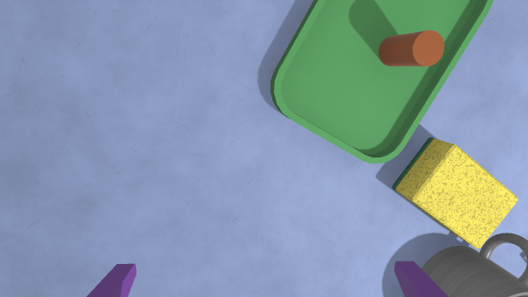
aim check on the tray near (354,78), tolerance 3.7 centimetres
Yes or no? No
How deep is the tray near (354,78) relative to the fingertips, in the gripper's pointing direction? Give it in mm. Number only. 218
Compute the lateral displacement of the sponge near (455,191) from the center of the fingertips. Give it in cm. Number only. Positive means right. 17.6
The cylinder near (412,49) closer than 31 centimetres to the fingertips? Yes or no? Yes
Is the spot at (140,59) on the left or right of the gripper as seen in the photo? left
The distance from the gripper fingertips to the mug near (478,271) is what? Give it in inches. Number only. 12.1
